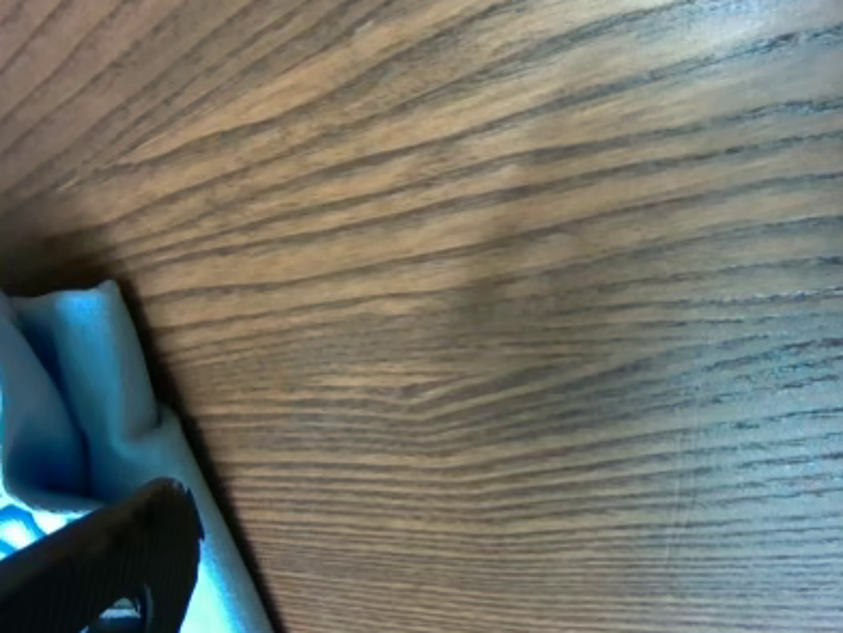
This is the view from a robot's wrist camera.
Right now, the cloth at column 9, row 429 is 14.8 centimeters from the gripper tips.
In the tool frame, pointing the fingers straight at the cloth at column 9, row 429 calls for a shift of 12.7 centimeters to the left and 3.7 centimeters down.
